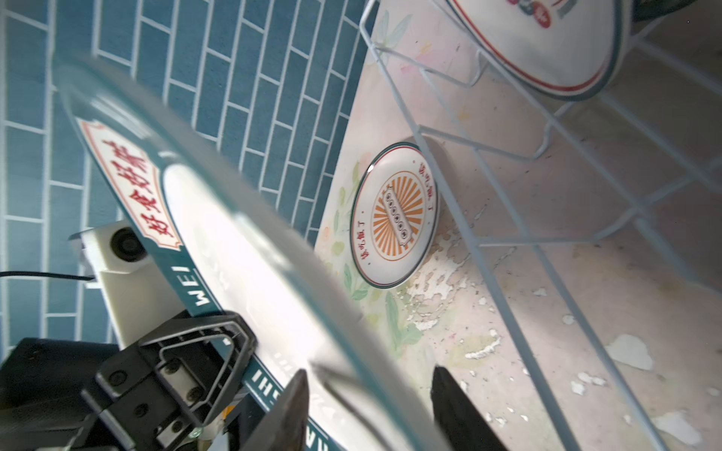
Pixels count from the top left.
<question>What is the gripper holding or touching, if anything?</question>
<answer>A white plate with a blue-green rim</answer>
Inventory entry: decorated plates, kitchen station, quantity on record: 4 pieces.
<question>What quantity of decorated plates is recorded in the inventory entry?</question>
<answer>4 pieces</answer>
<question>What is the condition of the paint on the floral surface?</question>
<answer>Worn and chipped</answer>
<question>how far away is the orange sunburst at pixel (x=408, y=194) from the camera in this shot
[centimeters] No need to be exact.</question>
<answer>33 cm, roughly.</answer>
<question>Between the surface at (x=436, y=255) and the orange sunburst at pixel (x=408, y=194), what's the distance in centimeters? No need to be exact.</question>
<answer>Approximately 9 cm.</answer>
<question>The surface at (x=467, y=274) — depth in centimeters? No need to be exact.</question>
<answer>Maybe 25 cm.</answer>
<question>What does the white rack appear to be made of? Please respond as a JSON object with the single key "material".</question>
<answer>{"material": "coated metal wire"}</answer>
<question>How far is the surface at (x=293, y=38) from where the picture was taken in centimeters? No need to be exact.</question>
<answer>About 47 cm.</answer>
